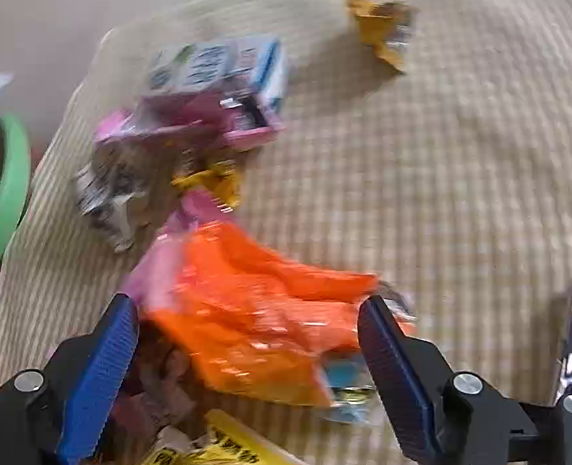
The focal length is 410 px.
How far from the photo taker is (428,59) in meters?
0.25

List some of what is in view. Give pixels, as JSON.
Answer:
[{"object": "orange plastic bag", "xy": [253, 318]}]

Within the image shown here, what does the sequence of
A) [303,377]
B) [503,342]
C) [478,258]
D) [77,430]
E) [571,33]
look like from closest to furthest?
[77,430]
[303,377]
[503,342]
[478,258]
[571,33]

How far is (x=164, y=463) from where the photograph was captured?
169mm

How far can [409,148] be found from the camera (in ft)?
0.76

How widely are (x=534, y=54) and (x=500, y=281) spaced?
0.544 feet

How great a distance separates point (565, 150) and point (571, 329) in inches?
4.18

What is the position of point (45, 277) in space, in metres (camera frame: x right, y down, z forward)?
(-0.199, 0.041, 0.295)

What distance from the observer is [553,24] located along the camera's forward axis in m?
0.23

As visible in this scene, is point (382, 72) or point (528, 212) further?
point (382, 72)

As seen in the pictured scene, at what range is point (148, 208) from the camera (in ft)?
0.92

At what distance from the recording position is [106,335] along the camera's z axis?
0.09 m

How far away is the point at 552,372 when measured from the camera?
0.15m

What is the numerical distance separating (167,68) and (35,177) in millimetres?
192

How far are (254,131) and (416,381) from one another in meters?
0.18

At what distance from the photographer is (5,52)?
43.6 centimetres

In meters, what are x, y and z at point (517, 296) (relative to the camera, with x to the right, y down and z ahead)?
(0.116, 0.034, 0.177)

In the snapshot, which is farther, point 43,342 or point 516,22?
point 43,342
